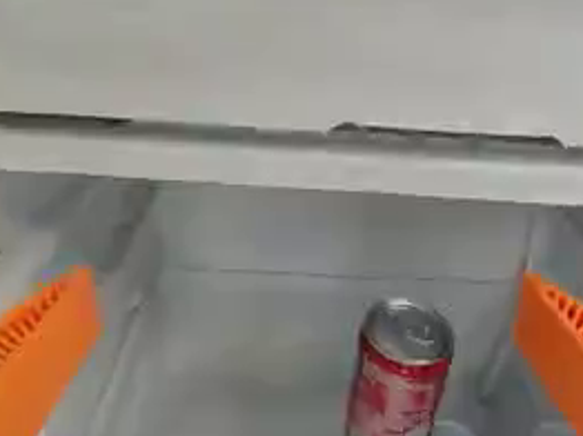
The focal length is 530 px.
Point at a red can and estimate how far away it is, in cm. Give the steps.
Location: (397, 397)
Edges: (353, 381), (440, 395)
Apparent span = sqrt((440 - 353)^2 + (395 - 381)^2) = 88 px
True span: about 5.3 cm
Depth = focal length * true span / apparent span = 530 * 5.3 / 88 = 31.9 cm
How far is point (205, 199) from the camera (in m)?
0.499
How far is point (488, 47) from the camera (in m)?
0.168
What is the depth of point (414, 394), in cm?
31.1
